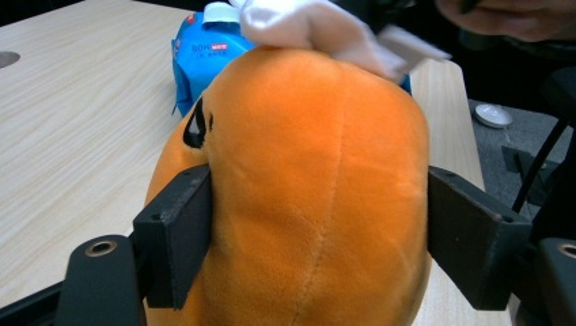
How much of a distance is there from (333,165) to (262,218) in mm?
20

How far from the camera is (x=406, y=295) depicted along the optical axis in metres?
0.072

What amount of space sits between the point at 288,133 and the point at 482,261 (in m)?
0.051

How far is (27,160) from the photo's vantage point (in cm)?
22.5

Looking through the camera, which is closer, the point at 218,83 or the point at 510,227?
the point at 510,227

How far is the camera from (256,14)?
3.06 inches

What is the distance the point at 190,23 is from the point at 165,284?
0.241 metres

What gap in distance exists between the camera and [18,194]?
202 millimetres

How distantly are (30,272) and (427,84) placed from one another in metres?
0.390

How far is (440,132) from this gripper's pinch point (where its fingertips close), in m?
0.218

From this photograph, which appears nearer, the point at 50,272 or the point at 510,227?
the point at 510,227

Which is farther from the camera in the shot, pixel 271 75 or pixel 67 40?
pixel 67 40

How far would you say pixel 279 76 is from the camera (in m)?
0.072

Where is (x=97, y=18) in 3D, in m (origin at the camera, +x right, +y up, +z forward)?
(-0.284, 0.216, 0.435)

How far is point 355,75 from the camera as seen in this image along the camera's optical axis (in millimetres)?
76

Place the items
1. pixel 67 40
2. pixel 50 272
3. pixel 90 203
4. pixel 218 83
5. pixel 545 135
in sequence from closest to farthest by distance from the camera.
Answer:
pixel 218 83 → pixel 50 272 → pixel 90 203 → pixel 67 40 → pixel 545 135

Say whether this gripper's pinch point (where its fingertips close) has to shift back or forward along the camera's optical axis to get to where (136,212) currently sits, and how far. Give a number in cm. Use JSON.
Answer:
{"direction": "forward", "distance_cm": 8.4}

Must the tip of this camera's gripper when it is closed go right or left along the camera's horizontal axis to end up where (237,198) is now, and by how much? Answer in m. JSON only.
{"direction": "left", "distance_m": 0.022}

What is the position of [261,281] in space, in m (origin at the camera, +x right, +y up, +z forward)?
(-0.006, -0.026, 0.066)

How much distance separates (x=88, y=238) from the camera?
181 mm

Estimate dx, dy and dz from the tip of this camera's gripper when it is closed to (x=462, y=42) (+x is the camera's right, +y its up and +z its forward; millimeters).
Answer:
(100, 83, 71)

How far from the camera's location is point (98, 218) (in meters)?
0.192

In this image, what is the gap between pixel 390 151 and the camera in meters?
0.071

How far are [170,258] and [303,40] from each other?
0.063 metres

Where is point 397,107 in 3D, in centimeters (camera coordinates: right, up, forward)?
(2.8, 1.4, 7.6)

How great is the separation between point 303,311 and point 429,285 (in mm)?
139

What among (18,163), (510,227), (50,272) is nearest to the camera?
(510,227)
